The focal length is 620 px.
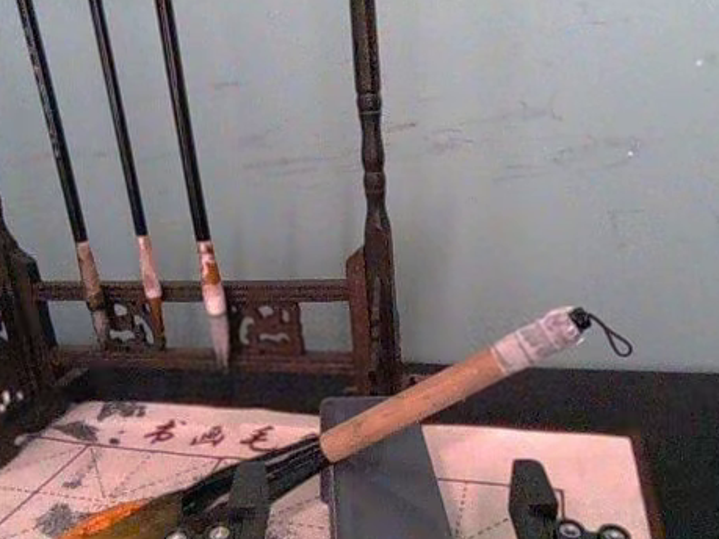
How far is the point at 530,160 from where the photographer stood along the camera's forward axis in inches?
16.43

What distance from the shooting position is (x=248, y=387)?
18.02 inches

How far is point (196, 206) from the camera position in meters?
0.35

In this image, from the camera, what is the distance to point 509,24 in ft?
1.29

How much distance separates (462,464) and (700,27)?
29.4 centimetres

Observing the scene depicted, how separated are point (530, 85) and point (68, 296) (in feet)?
1.07

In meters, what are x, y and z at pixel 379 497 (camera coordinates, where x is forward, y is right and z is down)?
(0.241, 0.008, 0.090)

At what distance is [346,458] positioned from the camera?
26.5 centimetres

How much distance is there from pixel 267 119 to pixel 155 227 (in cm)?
14.0

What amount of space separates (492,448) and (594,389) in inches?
4.06

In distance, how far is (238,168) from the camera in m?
0.48

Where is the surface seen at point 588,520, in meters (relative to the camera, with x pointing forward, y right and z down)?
(0.298, 0.112, 0.124)

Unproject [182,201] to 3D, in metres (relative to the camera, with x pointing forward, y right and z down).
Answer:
(0.502, -0.143, -0.055)

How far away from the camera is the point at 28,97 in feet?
1.67

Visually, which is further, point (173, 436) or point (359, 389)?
point (173, 436)

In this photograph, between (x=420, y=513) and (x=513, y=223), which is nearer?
(x=420, y=513)

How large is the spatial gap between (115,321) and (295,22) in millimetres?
236

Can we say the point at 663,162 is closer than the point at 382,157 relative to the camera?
No

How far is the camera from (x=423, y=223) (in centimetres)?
45.2

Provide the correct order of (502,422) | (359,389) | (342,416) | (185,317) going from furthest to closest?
(185,317) → (502,422) → (359,389) → (342,416)

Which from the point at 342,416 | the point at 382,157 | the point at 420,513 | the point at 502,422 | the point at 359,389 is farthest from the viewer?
the point at 502,422

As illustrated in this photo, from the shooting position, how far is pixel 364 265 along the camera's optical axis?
13.48 inches

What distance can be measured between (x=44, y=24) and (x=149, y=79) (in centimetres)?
9.7
